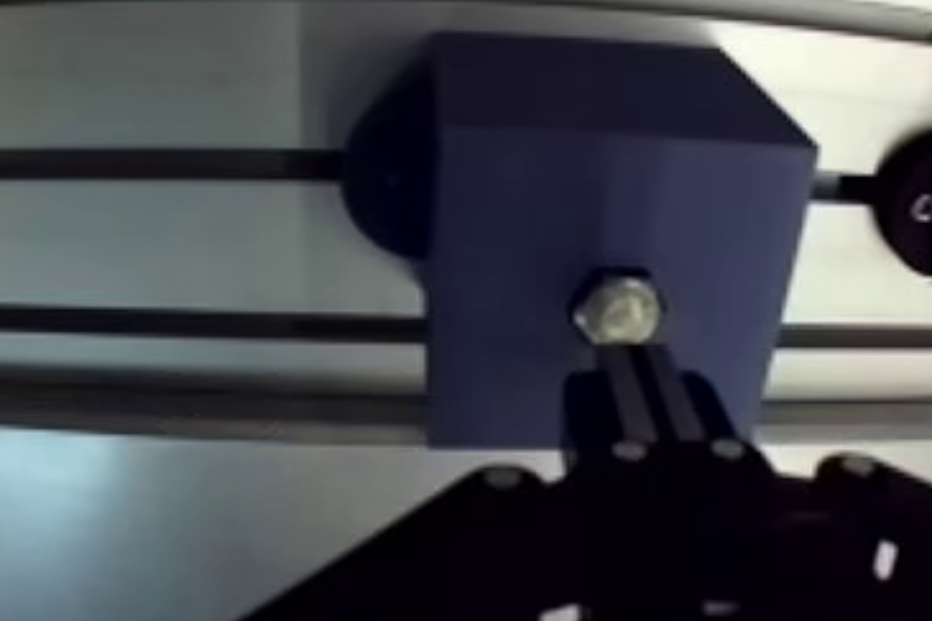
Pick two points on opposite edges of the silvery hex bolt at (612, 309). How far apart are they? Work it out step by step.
Real size: about 1.9 cm
Edges: (573, 309), (662, 309)
Apparent size = 662 - 573 = 89 px
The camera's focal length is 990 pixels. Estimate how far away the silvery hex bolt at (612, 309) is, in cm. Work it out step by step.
Distance from the camera = focal length * real size / apparent size = 990 * 1.9 / 89 = 21.1 cm
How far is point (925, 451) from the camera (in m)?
0.300
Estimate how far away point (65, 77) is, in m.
0.239
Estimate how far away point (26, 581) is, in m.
0.314
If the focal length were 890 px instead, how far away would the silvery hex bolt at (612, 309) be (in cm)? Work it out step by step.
Distance from the camera = focal length * real size / apparent size = 890 * 1.9 / 89 = 19.0 cm
